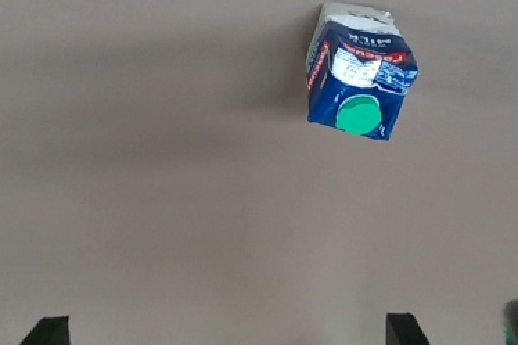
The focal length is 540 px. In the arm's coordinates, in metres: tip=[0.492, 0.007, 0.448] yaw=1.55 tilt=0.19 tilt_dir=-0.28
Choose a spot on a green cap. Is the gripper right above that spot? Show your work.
Green cap: at (360, 115)
Spot straight below the gripper: (269, 60)
Error right in the picture ~ 0.074 m
Error up in the picture ~ -0.007 m
Picture right, in the arm's axes = (cos(yaw), sin(yaw)) = (cos(1.55), sin(1.55)) = (0.021, 1.000)
Picture up, in the arm's axes = (-sin(yaw), cos(yaw)) = (-1.000, 0.021)
Move = error right * picture right + error up * picture up = 0.074 * (0.021, 1.000) + (-0.007) * (-1.000, 0.021) = (0.009, 0.074) m
Goal = tip + move = (0.492, 0.007) + (0.009, 0.074) = (0.501, 0.081) m
Length of the move = sqrt(0.009**2 + 0.074**2) = 0.075 m
Lined up (within 0.02 m)? 0.075 >= 0.02, so no
